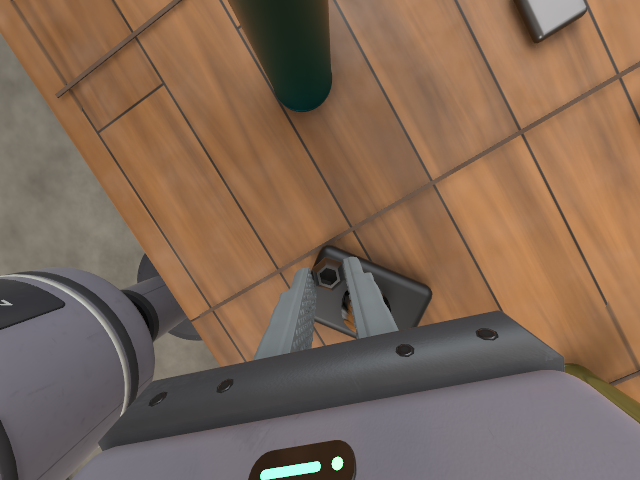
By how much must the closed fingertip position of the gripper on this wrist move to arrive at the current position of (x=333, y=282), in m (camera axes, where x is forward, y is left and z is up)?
(-0.007, -0.003, -0.003)

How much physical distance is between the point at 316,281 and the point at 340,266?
0.070 ft

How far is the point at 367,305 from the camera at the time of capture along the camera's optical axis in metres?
0.11

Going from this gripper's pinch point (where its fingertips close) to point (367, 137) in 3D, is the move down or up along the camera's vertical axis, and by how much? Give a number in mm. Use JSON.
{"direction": "up", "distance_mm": 129}

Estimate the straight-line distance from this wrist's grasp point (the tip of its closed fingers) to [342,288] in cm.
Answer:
5.2

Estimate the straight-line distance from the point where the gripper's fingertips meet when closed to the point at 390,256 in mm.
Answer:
90

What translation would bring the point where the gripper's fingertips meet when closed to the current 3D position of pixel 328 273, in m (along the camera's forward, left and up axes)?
(0.001, 0.001, 0.003)

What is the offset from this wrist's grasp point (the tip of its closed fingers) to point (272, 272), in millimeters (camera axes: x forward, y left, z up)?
(72, 59, -6)

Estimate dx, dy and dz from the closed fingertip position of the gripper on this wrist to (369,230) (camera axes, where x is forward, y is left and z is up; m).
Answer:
(0.059, -0.043, 0.038)

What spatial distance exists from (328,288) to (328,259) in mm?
22

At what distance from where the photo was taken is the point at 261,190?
0.24 meters

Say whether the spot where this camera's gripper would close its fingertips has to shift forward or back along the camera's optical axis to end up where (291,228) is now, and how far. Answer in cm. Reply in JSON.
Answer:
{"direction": "forward", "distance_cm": 6.5}

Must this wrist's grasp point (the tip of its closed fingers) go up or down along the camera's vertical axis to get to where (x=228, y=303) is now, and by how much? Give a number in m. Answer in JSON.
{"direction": "down", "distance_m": 0.042}

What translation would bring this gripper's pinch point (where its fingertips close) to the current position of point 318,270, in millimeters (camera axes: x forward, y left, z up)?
(-8, 9, 6)

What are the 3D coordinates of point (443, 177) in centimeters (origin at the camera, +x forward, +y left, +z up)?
(22.9, -11.9, 6.0)

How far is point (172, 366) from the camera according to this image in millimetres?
1190

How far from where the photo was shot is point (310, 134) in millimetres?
235

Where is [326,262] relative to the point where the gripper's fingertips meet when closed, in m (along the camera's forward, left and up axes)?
(-0.008, 0.003, 0.012)

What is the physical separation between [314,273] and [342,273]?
21 millimetres

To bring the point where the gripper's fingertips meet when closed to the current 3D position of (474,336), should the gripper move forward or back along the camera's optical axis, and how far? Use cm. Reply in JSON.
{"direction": "back", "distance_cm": 12.3}
